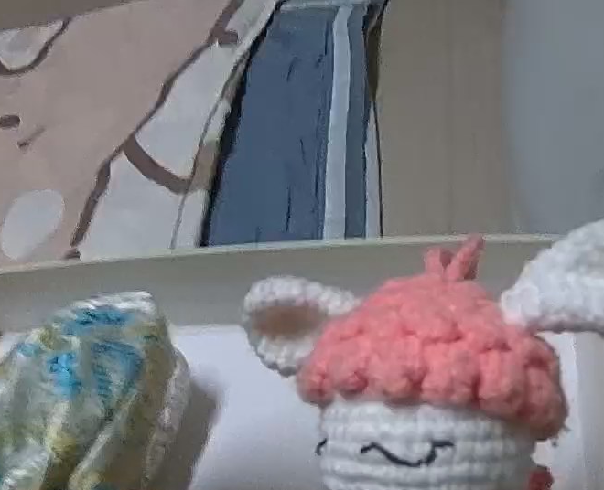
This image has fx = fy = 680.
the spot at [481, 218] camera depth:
37.1 centimeters.
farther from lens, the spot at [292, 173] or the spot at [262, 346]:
The spot at [292, 173].
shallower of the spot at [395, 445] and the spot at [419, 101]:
The spot at [395, 445].
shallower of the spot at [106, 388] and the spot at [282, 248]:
The spot at [106, 388].
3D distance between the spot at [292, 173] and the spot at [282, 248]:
11.8 centimeters.
